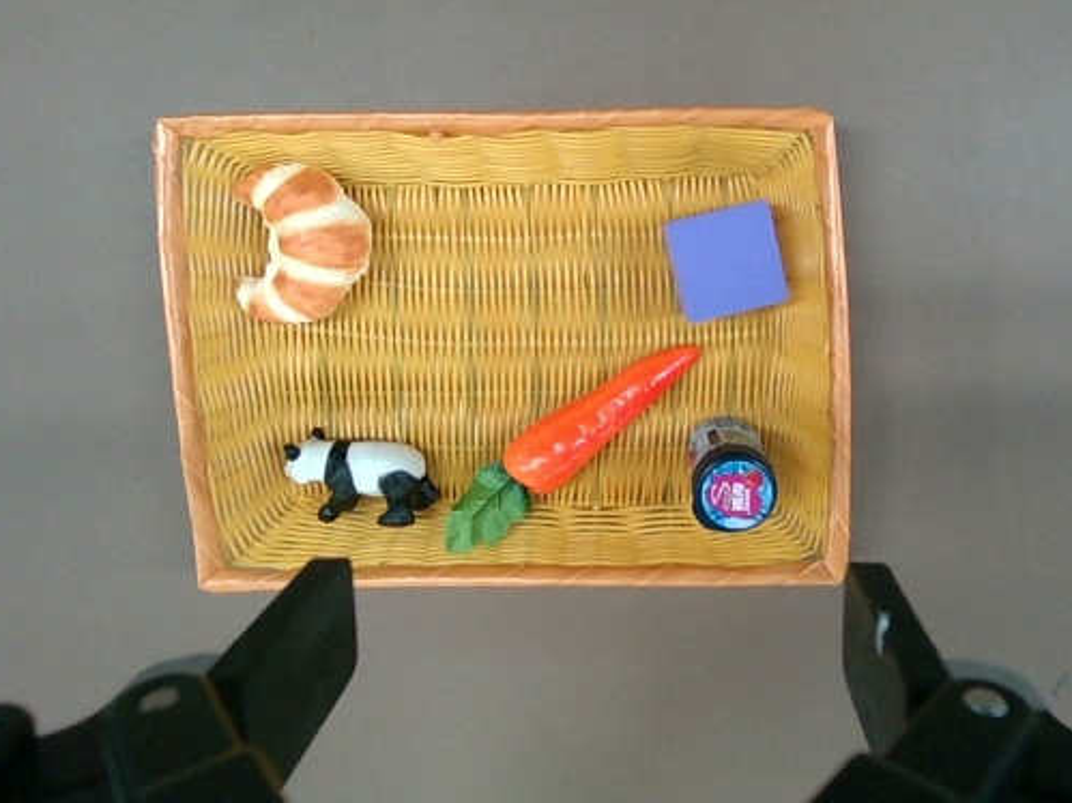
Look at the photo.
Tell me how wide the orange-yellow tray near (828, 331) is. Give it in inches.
About 11.0 inches across.

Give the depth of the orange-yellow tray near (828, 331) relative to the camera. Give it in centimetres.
It's about 49.1 centimetres away.

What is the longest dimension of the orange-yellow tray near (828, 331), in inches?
My estimate is 15.6 inches.

